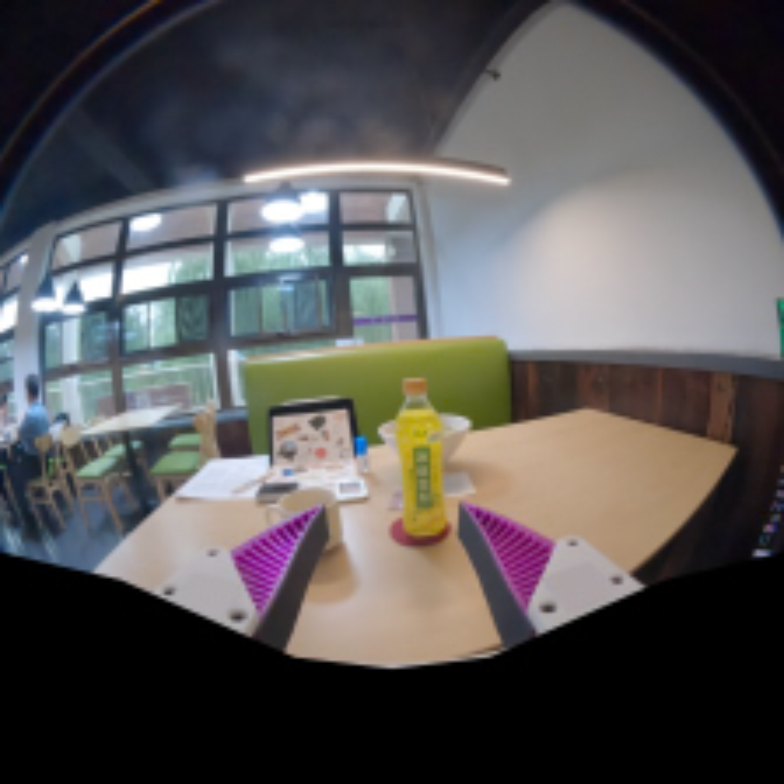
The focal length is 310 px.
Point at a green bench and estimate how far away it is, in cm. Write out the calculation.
Location: (369, 379)
Edges: (373, 344), (380, 424)
Size in the image = √((380 − 373)² + (424 − 344)²) = 80 px
Physical size ≈ 37.4 cm
Depth = focal length × physical size / size in the image = 310 × 37.4 / 80 = 144.9 cm
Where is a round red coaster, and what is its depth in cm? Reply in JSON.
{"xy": [418, 540], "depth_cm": 41.2}
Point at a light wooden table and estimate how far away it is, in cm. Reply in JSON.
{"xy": [579, 474], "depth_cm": 53.0}
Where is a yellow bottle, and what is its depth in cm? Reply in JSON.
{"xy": [418, 453], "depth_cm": 40.1}
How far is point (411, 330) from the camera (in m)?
3.227
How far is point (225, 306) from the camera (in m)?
2.551
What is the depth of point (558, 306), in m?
1.226
